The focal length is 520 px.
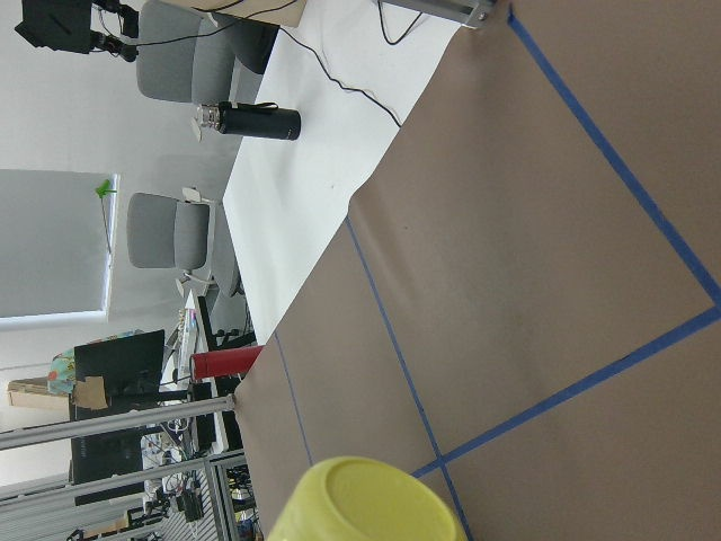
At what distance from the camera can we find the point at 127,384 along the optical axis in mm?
2089

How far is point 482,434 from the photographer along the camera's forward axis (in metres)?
0.601

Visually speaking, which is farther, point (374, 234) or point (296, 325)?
point (296, 325)

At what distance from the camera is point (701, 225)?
0.390 meters

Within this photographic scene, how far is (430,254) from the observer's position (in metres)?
0.665

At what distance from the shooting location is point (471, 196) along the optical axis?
1.961ft

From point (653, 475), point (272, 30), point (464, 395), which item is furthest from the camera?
point (272, 30)

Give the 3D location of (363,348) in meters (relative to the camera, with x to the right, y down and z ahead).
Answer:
(0.002, 0.126, 0.821)

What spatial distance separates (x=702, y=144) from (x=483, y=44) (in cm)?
26.5

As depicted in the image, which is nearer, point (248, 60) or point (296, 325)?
point (296, 325)

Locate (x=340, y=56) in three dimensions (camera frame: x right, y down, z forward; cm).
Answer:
(-4.2, -42.6, 104.8)

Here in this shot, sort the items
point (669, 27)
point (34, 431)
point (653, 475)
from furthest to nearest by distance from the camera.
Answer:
1. point (34, 431)
2. point (653, 475)
3. point (669, 27)

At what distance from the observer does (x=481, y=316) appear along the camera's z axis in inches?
23.37

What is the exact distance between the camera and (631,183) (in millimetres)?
435

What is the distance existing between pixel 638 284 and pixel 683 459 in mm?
141

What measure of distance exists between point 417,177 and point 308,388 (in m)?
0.510

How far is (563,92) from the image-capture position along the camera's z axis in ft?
1.596

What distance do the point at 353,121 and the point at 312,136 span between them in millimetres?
183

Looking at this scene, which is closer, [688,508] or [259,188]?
[688,508]

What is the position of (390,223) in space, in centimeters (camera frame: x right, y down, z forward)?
(4.0, -6.4, 74.1)

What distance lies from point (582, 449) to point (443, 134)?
0.379 metres

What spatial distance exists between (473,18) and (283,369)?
790mm

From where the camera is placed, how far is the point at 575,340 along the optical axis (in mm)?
490
